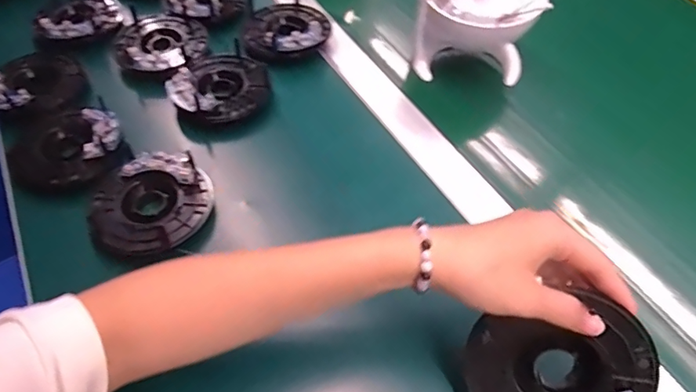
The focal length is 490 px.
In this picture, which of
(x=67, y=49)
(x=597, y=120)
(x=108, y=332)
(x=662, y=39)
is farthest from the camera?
(x=597, y=120)

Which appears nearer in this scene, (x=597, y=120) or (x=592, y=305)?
(x=592, y=305)

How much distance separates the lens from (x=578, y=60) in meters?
1.057

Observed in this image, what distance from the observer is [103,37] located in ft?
1.806

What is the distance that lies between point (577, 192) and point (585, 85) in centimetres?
23.3

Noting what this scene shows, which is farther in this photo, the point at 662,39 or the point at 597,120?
the point at 597,120

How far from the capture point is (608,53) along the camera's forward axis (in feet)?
3.391

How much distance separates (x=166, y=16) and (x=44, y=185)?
10.02 inches

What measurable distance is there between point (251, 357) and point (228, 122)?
23.7 cm

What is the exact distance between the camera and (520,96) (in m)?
1.128

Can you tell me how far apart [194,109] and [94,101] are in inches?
4.00

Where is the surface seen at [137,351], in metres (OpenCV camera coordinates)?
(-0.122, 0.090, 0.269)

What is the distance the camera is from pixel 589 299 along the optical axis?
11.62 inches

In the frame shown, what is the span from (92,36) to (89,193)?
234mm

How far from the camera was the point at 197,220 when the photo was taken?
403 mm

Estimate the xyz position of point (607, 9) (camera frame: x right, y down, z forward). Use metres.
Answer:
(0.481, -0.347, 0.997)

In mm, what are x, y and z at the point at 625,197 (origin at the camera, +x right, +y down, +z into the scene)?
(569, 5, 1083)

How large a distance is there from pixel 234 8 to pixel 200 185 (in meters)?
0.264

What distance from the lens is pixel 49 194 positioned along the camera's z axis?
424 millimetres

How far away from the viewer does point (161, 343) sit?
27.1 cm

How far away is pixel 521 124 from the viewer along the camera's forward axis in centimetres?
113.3

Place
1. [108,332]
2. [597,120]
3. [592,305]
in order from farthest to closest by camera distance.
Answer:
[597,120]
[592,305]
[108,332]
